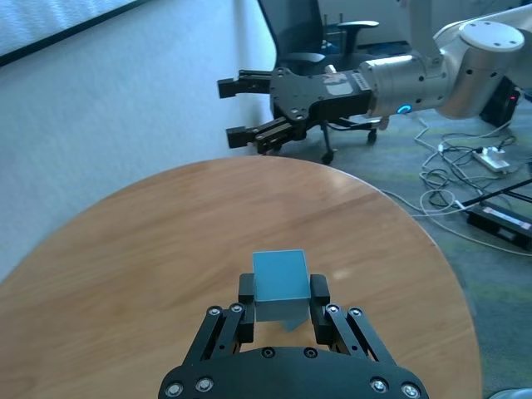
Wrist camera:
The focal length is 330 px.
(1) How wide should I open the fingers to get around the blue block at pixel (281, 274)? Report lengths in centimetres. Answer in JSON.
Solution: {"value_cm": 2.8}
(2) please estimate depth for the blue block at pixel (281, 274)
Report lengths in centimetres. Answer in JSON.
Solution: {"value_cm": 17.8}
